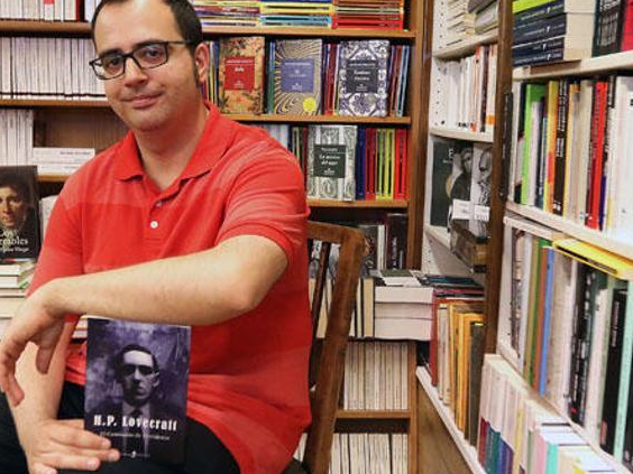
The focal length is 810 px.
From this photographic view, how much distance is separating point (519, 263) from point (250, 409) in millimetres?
697

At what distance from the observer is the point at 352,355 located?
8.84 feet

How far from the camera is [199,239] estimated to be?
146 centimetres

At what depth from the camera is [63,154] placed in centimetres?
273

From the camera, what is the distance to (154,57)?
149 cm

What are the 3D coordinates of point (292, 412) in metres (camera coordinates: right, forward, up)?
(-0.04, 1.47, -0.32)

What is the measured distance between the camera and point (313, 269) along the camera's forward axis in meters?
2.74

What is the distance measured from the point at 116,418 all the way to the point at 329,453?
0.47 metres

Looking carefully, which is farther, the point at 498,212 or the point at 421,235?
the point at 421,235

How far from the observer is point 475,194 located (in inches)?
89.2

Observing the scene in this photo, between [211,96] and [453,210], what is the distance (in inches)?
36.8

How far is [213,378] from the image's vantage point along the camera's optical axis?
142 cm

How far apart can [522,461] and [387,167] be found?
1.40 m

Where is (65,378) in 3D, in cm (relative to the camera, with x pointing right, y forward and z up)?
(-48, 155, -27)

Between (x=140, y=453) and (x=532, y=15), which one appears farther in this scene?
(x=532, y=15)

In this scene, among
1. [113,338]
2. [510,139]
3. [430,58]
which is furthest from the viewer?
[430,58]

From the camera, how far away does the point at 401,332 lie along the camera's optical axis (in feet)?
8.35

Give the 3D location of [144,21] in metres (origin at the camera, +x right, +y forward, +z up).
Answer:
(-0.31, 1.46, 0.39)

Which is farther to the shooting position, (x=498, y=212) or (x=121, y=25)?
(x=498, y=212)

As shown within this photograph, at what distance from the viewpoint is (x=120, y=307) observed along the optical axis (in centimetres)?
117

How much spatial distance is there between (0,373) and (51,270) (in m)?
0.34

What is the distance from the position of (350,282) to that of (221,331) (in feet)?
0.88

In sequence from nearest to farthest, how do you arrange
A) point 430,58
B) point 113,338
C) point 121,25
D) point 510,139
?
point 113,338, point 121,25, point 510,139, point 430,58
